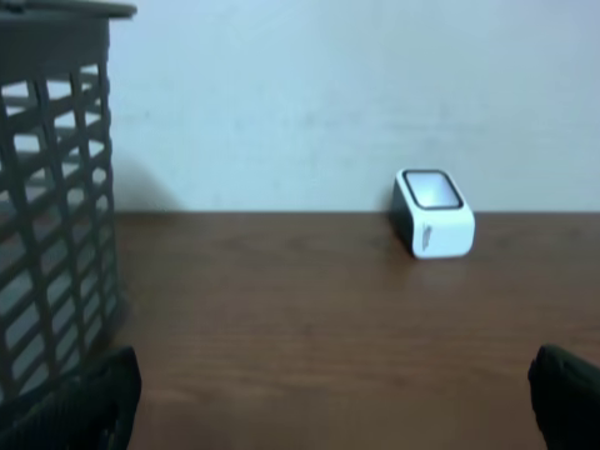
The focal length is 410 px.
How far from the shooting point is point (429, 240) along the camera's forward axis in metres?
0.517

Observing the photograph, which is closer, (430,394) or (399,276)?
(430,394)

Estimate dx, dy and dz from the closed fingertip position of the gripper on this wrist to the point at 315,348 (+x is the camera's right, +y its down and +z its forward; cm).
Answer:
(0.9, 8.4, 29.4)

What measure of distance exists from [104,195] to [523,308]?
0.443 meters

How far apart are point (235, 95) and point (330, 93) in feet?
0.430

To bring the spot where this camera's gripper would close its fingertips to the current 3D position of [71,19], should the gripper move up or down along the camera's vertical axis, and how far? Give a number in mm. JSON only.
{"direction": "up", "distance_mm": 154}

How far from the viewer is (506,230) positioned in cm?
61.4

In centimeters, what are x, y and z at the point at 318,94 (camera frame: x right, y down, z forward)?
(2.6, -18.3, 56.8)

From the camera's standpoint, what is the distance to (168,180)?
61.1cm

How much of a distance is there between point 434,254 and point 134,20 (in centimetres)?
48.1

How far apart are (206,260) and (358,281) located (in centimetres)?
19.2

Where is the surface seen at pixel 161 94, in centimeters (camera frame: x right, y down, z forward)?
(-18.3, -17.4, 55.7)

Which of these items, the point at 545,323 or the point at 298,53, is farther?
the point at 298,53

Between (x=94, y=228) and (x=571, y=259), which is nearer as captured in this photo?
(x=94, y=228)

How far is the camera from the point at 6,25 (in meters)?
0.196

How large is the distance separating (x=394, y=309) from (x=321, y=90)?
315mm

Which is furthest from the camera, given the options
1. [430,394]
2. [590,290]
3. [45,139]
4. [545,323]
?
[590,290]

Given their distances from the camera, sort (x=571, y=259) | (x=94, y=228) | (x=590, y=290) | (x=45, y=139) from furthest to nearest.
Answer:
(x=571, y=259), (x=590, y=290), (x=94, y=228), (x=45, y=139)

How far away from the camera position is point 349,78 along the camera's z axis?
560 mm

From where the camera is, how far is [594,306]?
0.450 meters

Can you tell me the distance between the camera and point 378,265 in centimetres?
51.9

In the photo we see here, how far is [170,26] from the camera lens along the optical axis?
1.709 feet

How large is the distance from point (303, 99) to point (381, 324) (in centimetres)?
32.8

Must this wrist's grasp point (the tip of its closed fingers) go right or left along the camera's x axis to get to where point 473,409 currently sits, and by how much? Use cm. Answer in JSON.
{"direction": "right", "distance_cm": 13.9}

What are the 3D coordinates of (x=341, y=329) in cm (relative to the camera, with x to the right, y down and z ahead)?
(4.3, 10.7, 41.3)

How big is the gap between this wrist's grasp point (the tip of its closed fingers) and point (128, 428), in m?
0.048

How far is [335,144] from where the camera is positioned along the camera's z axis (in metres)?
0.602
